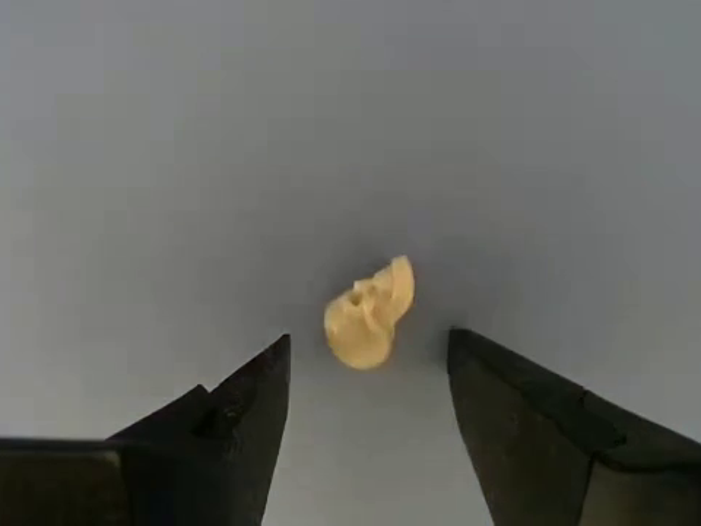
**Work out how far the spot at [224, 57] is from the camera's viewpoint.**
~9.0 centimeters

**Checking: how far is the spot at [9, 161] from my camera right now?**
~9.7 centimeters

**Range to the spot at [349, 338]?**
~10.0 centimeters

